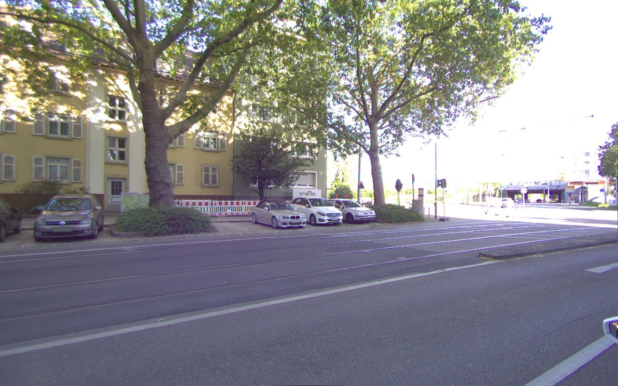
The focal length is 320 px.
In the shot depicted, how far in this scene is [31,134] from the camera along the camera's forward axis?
68.0 feet

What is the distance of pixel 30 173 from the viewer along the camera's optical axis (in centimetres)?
2064

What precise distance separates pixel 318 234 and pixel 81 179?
19575 mm

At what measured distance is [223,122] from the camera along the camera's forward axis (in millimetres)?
27660

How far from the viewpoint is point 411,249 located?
842 centimetres

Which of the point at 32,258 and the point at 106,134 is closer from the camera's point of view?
the point at 32,258

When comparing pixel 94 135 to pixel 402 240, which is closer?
pixel 402 240

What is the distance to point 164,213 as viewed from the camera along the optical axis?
13.4 metres

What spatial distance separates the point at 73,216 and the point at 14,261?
4645mm

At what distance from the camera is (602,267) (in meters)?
6.64

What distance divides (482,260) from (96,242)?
35.9 ft

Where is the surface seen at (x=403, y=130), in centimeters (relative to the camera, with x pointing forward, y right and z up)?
(2559, 742, 505)

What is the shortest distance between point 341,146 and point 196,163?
43.5 ft

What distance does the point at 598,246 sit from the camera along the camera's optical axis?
30.9 ft

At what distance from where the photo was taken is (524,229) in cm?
1409

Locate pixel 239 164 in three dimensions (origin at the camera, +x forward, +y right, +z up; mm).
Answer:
(27935, -6365, 2629)

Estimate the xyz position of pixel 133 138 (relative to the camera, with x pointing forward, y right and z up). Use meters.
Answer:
(23.74, -13.34, 4.11)

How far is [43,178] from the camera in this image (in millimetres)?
21062

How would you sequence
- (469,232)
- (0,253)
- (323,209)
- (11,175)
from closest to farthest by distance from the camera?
1. (0,253)
2. (469,232)
3. (323,209)
4. (11,175)

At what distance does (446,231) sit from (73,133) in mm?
24318

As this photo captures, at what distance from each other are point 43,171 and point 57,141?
2137 mm

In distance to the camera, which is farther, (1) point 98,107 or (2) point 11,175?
(1) point 98,107

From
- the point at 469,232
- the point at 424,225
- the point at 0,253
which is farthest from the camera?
the point at 424,225
